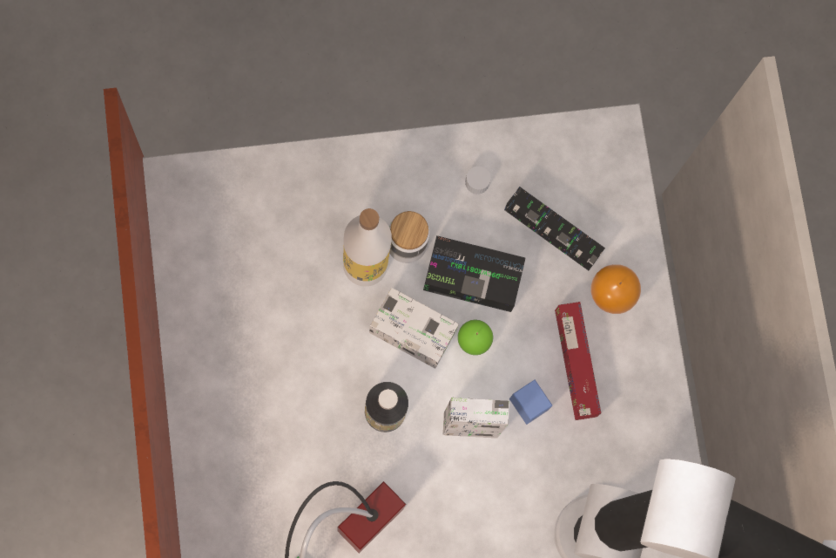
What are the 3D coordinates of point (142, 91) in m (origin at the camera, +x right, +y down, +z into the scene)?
(-0.607, -0.412, 3.384)

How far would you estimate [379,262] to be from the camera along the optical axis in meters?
2.47

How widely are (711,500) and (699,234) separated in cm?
127.2

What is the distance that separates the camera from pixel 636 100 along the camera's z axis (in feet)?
11.29

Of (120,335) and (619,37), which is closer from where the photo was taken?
(120,335)

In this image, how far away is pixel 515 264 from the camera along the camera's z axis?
2579 mm

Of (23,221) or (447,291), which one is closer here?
(447,291)

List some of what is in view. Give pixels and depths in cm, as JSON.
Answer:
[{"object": "bottle", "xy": [386, 406], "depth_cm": 242.1}]

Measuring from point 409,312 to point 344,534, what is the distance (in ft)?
1.25

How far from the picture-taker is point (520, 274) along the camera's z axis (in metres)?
2.58

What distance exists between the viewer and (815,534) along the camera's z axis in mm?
2610

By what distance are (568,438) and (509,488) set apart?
0.13 metres

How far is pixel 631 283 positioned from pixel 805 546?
67.8cm

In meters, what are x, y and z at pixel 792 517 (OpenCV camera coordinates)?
(0.665, 0.423, 2.724)

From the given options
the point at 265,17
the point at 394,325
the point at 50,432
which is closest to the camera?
the point at 394,325

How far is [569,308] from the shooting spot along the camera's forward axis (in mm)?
2571

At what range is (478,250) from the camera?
8.467ft

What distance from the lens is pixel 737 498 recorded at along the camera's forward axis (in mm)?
3072
